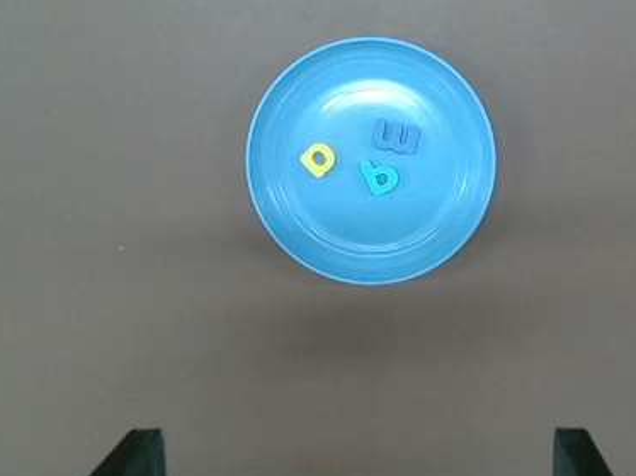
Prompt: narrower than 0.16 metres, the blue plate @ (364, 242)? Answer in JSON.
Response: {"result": false}

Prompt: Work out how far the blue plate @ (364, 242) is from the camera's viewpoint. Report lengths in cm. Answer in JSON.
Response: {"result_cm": 54.9}

